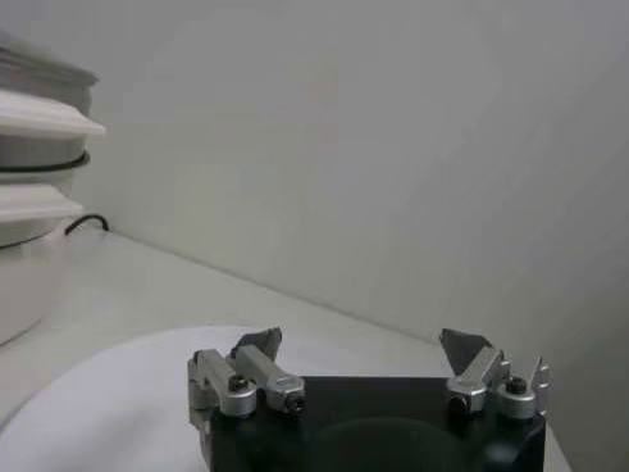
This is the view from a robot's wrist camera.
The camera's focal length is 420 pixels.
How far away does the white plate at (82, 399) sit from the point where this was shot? 29.5 centimetres.
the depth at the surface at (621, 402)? 52.8 centimetres.
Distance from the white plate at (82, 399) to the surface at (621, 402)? 62.4 centimetres.
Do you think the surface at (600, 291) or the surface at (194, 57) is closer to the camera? The surface at (600, 291).
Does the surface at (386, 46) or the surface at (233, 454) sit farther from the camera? The surface at (386, 46).
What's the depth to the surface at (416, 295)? 56.4 centimetres.
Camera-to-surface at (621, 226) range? 48.5 centimetres.
